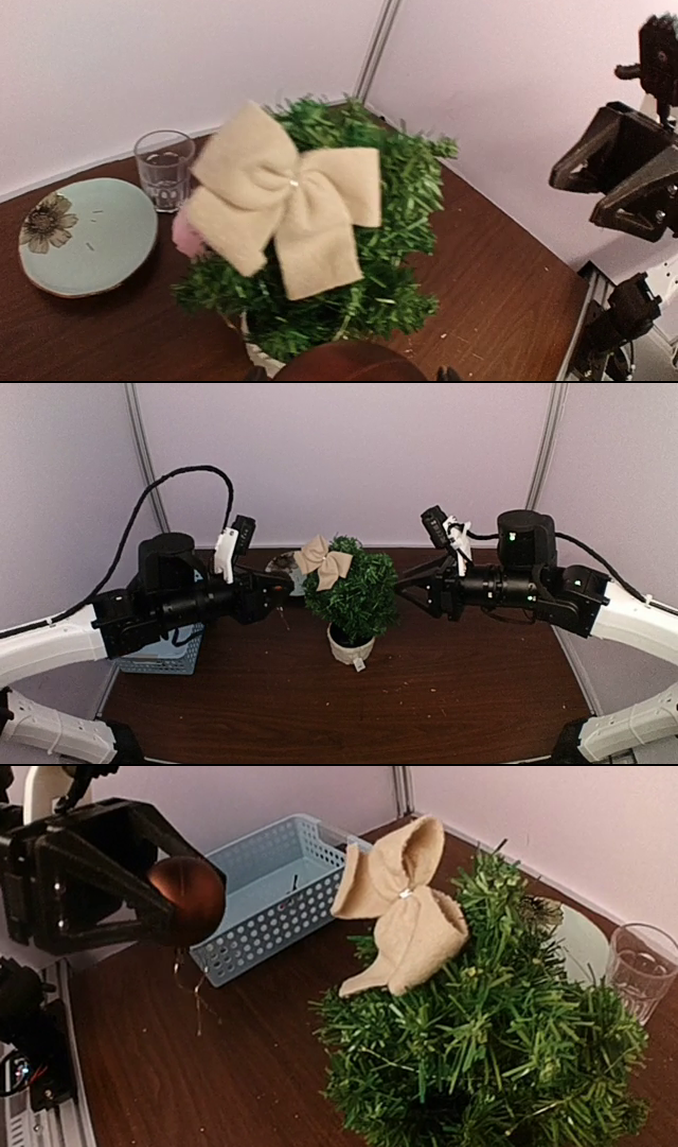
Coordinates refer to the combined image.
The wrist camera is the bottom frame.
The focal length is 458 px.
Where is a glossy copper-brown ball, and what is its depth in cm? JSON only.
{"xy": [186, 902], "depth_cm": 21.1}
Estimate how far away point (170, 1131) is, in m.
0.441
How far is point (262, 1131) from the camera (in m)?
0.428
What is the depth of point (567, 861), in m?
0.609
